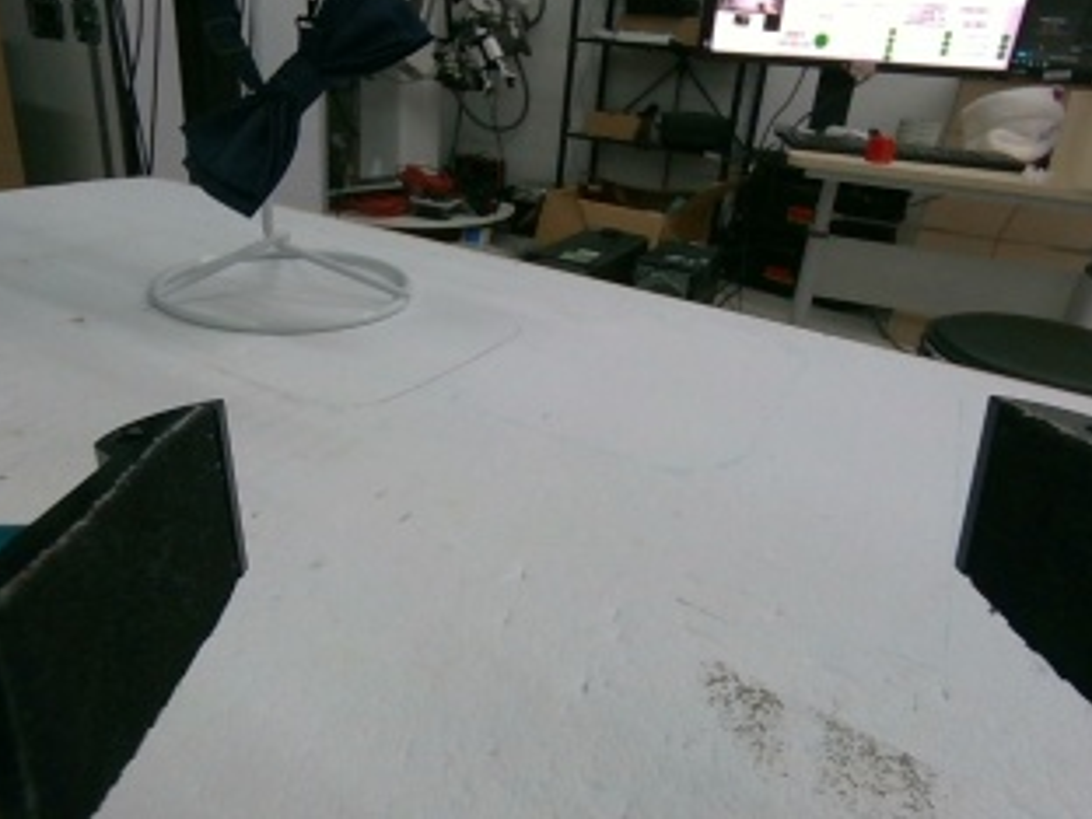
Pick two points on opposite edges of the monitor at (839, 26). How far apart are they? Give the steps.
Physical size ≈ 58.3 cm
Edge pixels: (705, 26), (1016, 26)
Size in the image = 1016 - 705 = 311 px
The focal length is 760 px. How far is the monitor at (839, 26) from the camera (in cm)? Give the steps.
Depth = focal length * physical size / size in the image = 760 * 58.3 / 311 = 142.5 cm
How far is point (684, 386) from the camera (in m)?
0.344
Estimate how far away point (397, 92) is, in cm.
300.2
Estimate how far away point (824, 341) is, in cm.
41.6
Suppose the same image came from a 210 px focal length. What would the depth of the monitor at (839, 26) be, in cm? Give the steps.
Depth = focal length * physical size / size in the image = 210 * 58.3 / 311 = 39.4 cm
